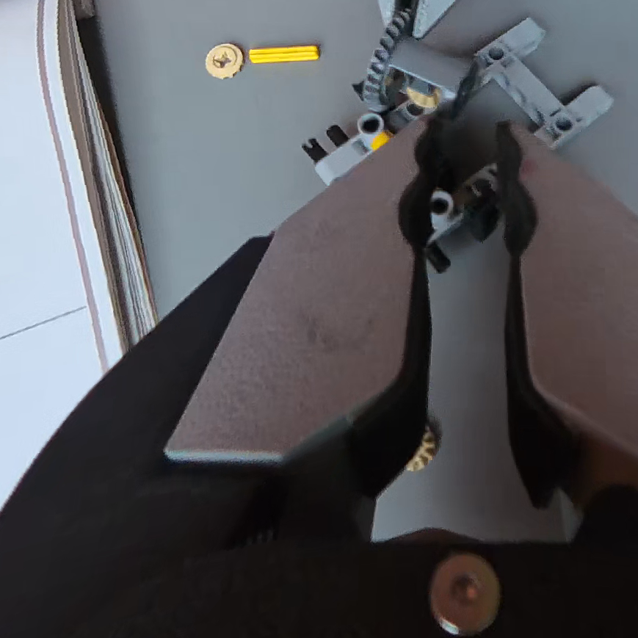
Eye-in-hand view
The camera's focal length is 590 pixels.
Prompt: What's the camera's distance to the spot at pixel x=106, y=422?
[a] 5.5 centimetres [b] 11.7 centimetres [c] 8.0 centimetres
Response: [c]

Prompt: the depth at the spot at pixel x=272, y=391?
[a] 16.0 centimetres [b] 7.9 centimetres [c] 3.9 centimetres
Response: [b]

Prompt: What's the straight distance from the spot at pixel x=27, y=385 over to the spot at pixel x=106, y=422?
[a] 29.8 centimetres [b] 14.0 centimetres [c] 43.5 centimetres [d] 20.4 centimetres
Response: [b]

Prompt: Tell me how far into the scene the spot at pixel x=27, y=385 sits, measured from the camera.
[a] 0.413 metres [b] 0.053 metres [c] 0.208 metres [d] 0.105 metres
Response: [c]

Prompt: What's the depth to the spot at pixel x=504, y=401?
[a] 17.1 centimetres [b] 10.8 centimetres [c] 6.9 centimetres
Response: [a]

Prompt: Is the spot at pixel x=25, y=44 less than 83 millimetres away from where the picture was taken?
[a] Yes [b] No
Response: [b]

